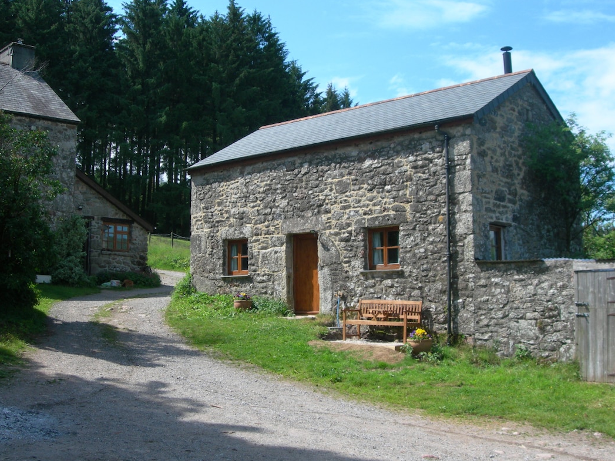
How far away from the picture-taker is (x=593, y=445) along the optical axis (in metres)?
6.58

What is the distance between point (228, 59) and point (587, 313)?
31.9 m

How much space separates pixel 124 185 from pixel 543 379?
97.7 feet

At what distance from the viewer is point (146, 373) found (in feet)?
29.9

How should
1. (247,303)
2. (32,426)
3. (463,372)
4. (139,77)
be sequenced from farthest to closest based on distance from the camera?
(139,77) → (247,303) → (463,372) → (32,426)

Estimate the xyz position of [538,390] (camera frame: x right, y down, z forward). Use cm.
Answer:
(338, 235, 862)

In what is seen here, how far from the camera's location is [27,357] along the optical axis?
9.39 m

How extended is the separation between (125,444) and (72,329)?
733 cm

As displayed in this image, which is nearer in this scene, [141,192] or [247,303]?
[247,303]

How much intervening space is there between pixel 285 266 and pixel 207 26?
2839 cm

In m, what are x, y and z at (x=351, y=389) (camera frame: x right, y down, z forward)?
(0.67, 2.43, 8.93)

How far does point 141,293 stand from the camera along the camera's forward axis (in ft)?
65.1

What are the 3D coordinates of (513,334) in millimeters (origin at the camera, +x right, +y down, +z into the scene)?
(3712, 1872, 10587)

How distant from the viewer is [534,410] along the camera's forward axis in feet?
25.4

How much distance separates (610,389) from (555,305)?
1.78 meters

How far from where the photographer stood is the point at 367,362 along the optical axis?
33.7ft

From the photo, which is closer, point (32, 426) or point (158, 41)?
point (32, 426)

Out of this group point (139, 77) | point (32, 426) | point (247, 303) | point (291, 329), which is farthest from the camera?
point (139, 77)

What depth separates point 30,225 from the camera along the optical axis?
10850 millimetres

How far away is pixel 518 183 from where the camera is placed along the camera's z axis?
13.1 metres

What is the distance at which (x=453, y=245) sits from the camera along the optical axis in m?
11.7

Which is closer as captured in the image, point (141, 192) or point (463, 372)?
point (463, 372)

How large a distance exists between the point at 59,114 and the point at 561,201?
16793mm
